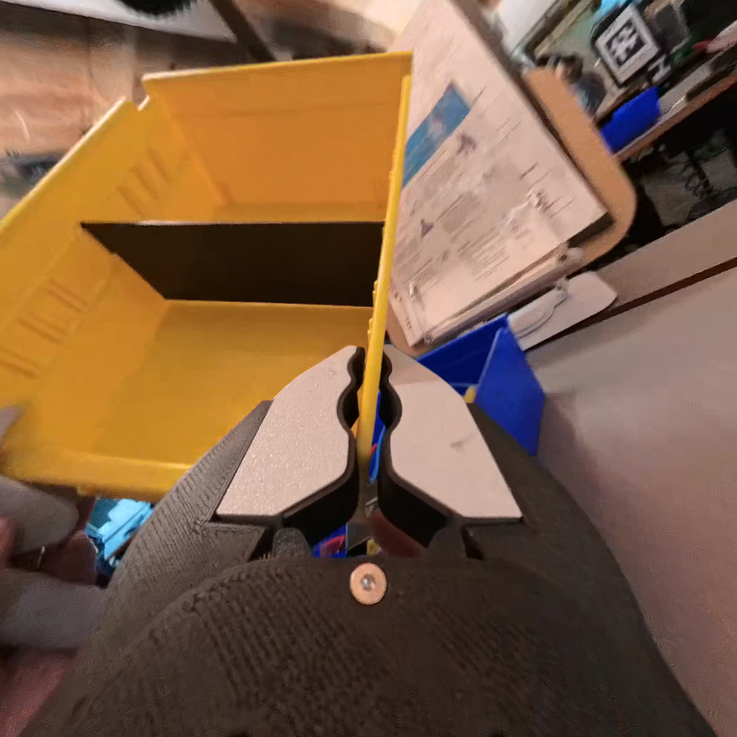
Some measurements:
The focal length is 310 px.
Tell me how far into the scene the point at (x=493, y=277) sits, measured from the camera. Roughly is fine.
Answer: 40 centimeters
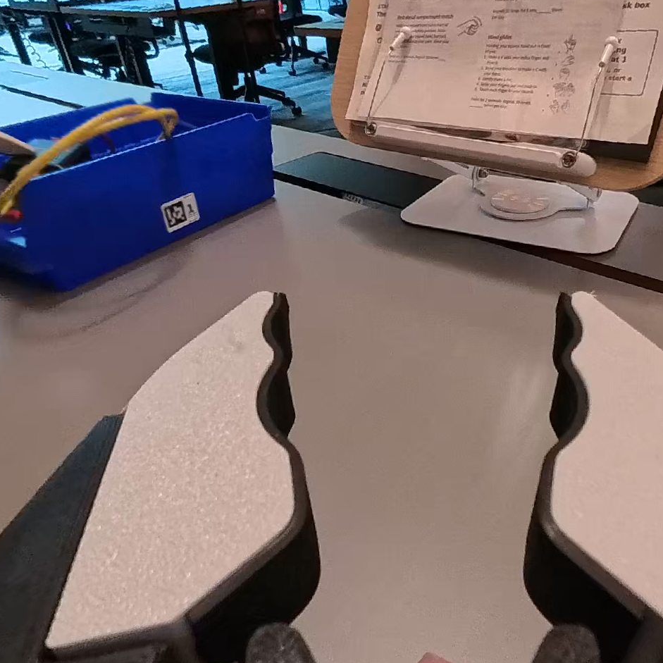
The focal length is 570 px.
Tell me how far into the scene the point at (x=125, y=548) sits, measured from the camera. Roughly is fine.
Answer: 7 centimeters
